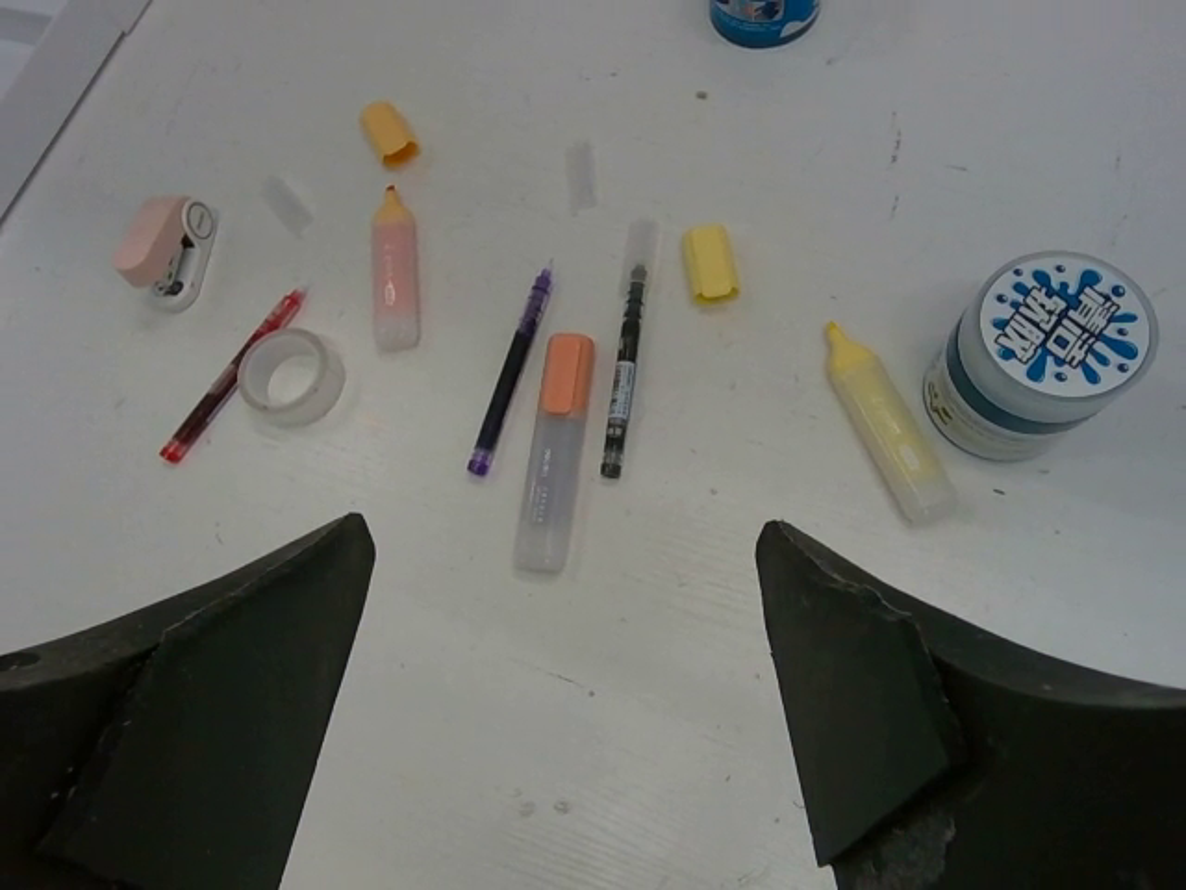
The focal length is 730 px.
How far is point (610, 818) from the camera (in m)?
0.305
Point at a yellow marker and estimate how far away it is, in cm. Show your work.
Pixel: (903, 455)
Opposite edges: (829, 324), (939, 517)
Apparent size = sqrt((939 - 829)^2 + (517 - 324)^2) = 222 px
Actual size: about 10.3 cm
Depth = focal length * actual size / apparent size = 730 * 10.3 / 222 = 33.9 cm
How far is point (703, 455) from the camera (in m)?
0.347
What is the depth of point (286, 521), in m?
0.372
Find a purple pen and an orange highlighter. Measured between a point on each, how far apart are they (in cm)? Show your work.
Purple pen: pixel (521, 343), depth: about 37.3 cm
Orange highlighter: pixel (553, 471), depth: about 34.5 cm
Difference in the image plane: about 6.7 cm
Depth difference = 37.3 - 34.5 = 2.8 cm
Distance = sqrt(difference in the image plane^2 + depth difference^2) = sqrt(6.7^2 + 2.8^2) = 7.3 cm
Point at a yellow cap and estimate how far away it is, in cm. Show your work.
Pixel: (393, 139)
Opposite edges: (374, 105), (403, 163)
Apparent size = sqrt((403 - 374)^2 + (163 - 105)^2) = 65 px
Actual size: about 3.7 cm
Depth = focal length * actual size / apparent size = 730 * 3.7 / 65 = 41.6 cm
